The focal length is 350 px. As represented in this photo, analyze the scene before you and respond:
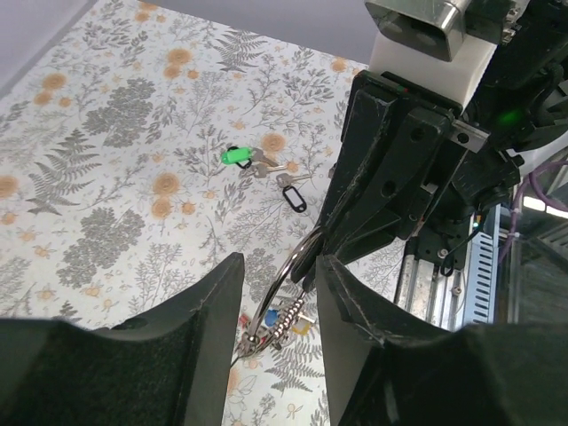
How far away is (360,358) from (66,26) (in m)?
0.85

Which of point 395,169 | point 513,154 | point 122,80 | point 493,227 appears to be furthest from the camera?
point 122,80

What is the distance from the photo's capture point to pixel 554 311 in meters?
0.97

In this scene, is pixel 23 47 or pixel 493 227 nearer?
pixel 493 227

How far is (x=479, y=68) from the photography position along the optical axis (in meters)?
0.17

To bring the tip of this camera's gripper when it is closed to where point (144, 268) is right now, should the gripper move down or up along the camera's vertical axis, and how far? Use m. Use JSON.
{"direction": "down", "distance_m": 0.050}

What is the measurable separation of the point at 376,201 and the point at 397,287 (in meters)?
0.32

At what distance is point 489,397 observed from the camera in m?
0.03

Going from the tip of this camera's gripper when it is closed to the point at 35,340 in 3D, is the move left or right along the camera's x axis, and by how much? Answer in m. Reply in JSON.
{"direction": "left", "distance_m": 0.020}

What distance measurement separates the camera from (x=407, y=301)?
47.0 centimetres

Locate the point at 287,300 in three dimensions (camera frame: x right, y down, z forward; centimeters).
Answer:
(0.2, 10.9, 45.5)

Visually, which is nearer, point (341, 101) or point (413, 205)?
point (413, 205)

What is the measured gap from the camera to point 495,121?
278 millimetres

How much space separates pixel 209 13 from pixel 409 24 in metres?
0.69

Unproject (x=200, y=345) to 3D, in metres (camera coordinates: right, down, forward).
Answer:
(-0.018, 0.027, 0.072)

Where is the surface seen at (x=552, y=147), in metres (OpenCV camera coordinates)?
(0.291, -0.076, 0.372)

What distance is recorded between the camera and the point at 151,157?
21.31 inches

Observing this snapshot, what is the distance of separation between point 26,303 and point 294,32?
65.3 cm

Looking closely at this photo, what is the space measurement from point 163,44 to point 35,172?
330 mm

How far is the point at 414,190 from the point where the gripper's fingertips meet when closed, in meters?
0.10

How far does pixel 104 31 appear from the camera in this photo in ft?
2.17

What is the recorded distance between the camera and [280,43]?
0.68 metres

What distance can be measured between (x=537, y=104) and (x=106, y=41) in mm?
707

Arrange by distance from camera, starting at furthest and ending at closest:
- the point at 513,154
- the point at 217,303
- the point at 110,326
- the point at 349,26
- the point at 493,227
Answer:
the point at 349,26, the point at 493,227, the point at 110,326, the point at 513,154, the point at 217,303

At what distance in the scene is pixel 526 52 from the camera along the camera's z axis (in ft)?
0.66

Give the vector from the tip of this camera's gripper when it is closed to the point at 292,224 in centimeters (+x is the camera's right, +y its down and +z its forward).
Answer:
(1.3, -0.9, 35.7)

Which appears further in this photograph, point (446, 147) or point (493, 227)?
point (493, 227)
